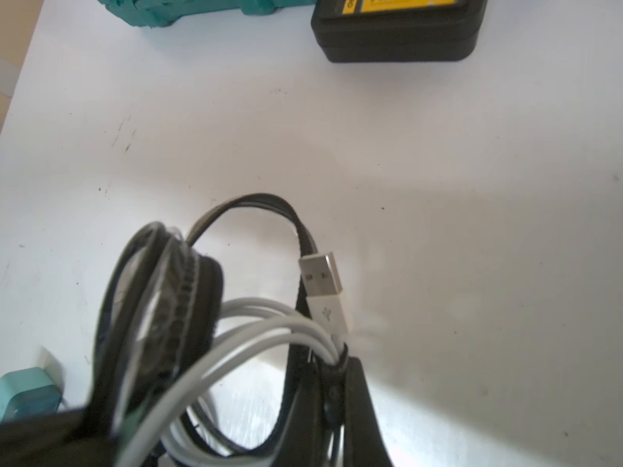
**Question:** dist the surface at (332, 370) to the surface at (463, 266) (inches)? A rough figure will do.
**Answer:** 3 in.

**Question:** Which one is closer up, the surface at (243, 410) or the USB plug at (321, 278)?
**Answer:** The USB plug at (321, 278).

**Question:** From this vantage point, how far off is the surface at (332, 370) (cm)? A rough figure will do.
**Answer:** 10 cm.

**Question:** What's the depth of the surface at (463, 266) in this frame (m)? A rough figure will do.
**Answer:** 0.12 m.

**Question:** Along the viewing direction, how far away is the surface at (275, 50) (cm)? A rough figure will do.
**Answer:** 19 cm.

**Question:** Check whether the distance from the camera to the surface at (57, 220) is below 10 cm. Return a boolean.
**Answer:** False

